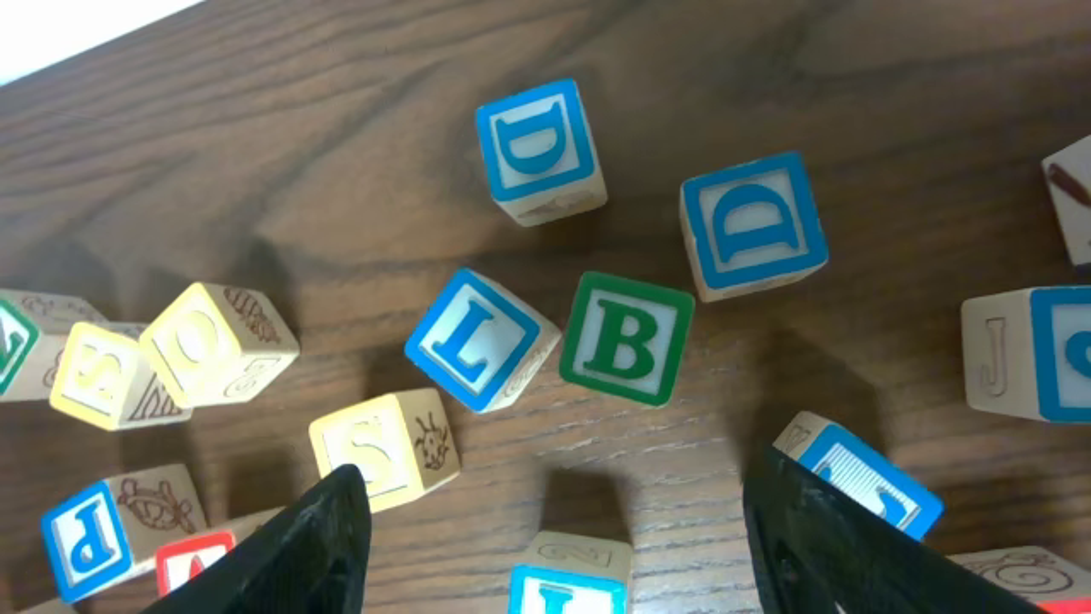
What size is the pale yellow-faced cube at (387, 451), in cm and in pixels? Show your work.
True size ≈ 3.9 cm
Edge pixels: (320, 473), (448, 431)
Size in the image = √((448 - 320)² + (473 - 431)²) = 135 px
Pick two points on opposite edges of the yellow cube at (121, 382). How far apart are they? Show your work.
True size ≈ 3.5 cm
Edge pixels: (121, 324), (121, 428)
Size in the image = 428 - 324 = 104 px
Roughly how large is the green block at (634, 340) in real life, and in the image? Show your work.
True size ≈ 3.0 cm
Edge pixels: (570, 324), (682, 352)
Size in the image = √((682 - 570)² + (352 - 324)²) = 115 px
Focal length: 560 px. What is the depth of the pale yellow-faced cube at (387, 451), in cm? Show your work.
Distance = focal length × true size / size in the image = 560 × 3.9 / 135 = 16.2 cm
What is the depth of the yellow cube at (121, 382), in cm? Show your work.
Distance = focal length × true size / size in the image = 560 × 3.5 / 104 = 18.8 cm
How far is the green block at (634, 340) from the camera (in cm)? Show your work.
Distance = focal length × true size / size in the image = 560 × 3.0 / 115 = 14.6 cm
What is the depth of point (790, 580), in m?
0.082
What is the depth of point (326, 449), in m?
0.159
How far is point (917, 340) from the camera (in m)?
0.154
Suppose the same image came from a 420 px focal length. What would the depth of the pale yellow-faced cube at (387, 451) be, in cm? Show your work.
Distance = focal length × true size / size in the image = 420 × 3.9 / 135 = 12.1 cm
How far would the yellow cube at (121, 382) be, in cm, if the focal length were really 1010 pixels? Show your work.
Distance = focal length × true size / size in the image = 1010 × 3.5 / 104 = 34.0 cm
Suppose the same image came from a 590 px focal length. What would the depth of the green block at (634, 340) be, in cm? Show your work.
Distance = focal length × true size / size in the image = 590 × 3.0 / 115 = 15.4 cm
